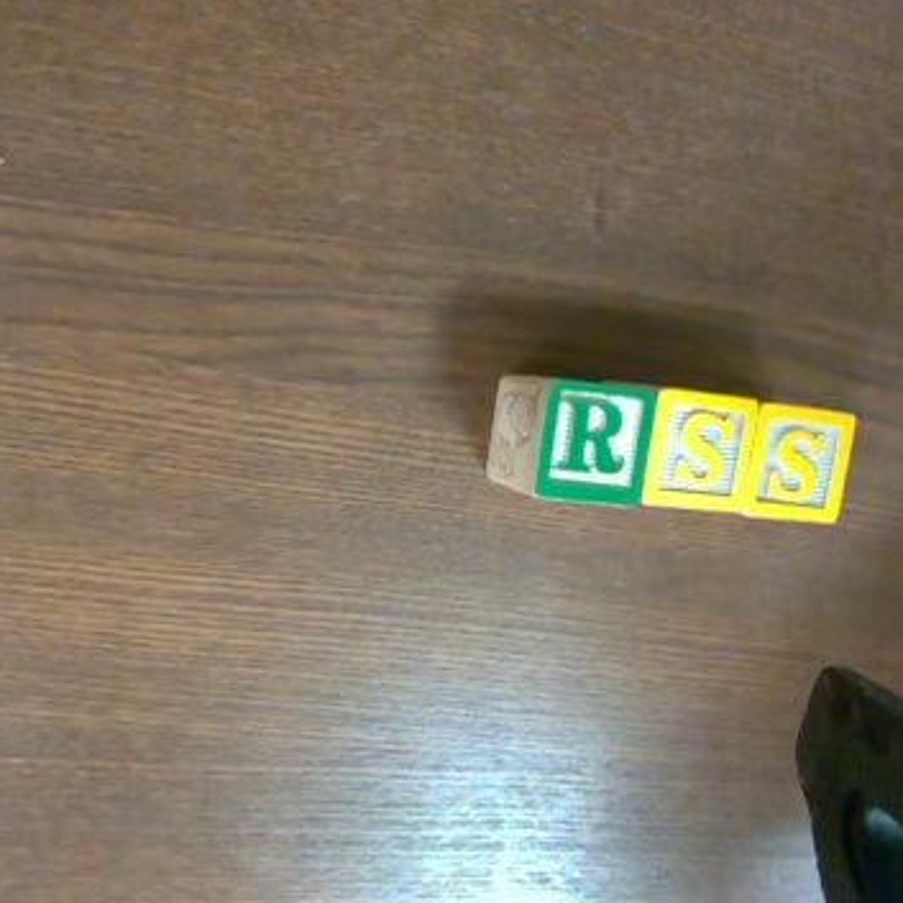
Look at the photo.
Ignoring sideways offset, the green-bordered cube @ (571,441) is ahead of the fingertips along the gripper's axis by 114 mm.
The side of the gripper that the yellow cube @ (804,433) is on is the right.
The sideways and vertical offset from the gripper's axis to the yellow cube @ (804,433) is 123 mm to the right and 22 mm down.
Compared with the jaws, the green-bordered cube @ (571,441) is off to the right.
